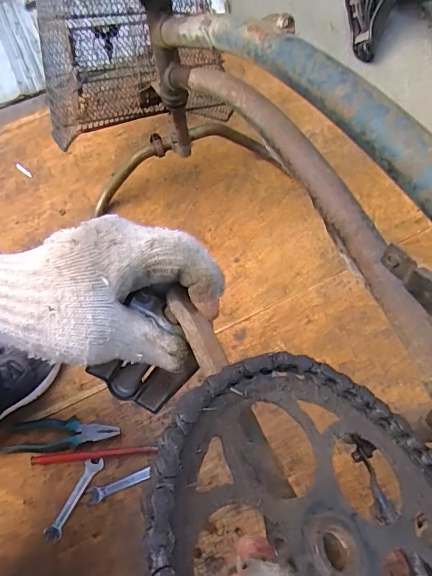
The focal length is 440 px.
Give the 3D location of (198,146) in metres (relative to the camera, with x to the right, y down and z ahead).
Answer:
(-0.038, -0.291, 0.935)

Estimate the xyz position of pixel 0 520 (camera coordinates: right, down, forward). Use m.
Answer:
(-0.354, 0.383, 0.677)

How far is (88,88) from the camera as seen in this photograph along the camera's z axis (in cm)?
69.6

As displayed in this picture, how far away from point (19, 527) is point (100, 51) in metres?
0.763

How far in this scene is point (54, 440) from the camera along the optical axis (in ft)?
2.345

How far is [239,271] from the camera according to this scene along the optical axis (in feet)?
2.771

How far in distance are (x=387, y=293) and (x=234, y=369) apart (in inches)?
6.09

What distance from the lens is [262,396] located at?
22.1cm

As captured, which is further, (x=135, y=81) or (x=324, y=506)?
(x=135, y=81)

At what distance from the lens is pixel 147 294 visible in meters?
0.279

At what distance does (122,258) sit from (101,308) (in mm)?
30

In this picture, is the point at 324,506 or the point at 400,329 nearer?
the point at 324,506

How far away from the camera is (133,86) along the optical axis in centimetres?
70.6

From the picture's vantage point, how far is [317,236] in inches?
34.56

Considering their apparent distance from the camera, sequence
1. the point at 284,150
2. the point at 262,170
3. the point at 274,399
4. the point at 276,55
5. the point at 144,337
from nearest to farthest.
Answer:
1. the point at 274,399
2. the point at 144,337
3. the point at 276,55
4. the point at 284,150
5. the point at 262,170

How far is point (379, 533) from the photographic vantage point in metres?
0.205

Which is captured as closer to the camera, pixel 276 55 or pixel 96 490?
pixel 276 55

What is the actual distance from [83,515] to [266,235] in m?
0.599

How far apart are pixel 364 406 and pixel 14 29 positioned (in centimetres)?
117.9

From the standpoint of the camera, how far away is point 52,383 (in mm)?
749

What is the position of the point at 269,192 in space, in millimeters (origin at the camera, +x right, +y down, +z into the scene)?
(106, -190, 902)

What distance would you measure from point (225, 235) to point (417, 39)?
71.0cm

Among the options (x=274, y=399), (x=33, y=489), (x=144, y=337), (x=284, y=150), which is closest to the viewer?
(x=274, y=399)
